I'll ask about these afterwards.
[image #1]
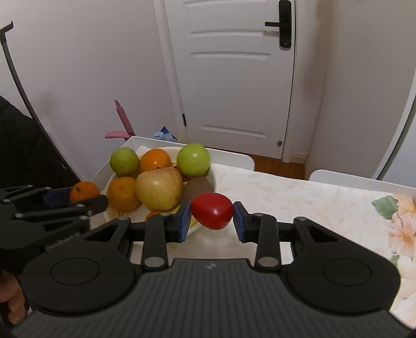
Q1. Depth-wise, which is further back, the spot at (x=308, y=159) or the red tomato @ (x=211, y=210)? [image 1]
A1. The spot at (x=308, y=159)

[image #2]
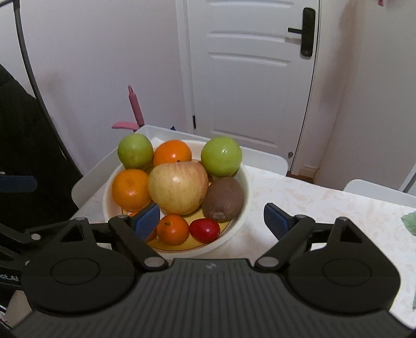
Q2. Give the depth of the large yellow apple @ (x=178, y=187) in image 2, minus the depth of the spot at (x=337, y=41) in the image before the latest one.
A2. -40.3 cm

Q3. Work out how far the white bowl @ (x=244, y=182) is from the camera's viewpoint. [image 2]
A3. 25.4 cm

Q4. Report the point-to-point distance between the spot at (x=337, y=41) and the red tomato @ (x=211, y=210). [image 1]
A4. 92.7 cm

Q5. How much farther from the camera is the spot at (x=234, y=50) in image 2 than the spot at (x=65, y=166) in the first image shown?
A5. 51.9 cm

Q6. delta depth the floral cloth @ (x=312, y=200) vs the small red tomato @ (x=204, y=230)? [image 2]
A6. 5.7 cm

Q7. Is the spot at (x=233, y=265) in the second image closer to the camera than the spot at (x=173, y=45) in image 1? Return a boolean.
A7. True

